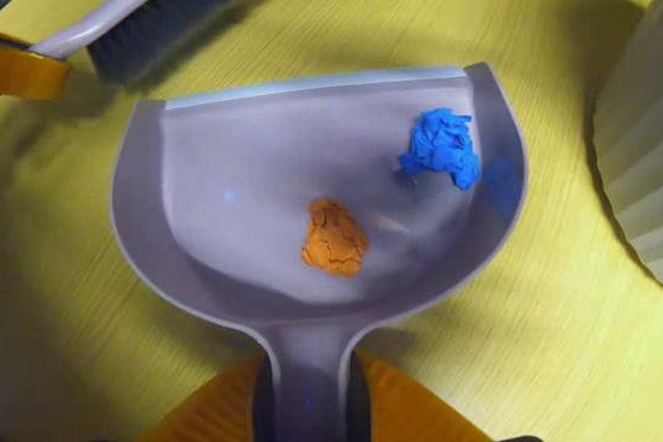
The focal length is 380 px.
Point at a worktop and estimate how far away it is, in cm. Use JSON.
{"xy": [566, 353], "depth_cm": 13.7}
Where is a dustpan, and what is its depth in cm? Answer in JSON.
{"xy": [252, 172], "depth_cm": 18.7}
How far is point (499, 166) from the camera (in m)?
0.153
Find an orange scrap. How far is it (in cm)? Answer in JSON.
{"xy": [335, 238], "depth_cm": 17.1}
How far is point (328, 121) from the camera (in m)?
0.184
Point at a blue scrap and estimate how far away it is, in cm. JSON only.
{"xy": [441, 145], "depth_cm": 17.1}
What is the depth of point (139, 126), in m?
0.182
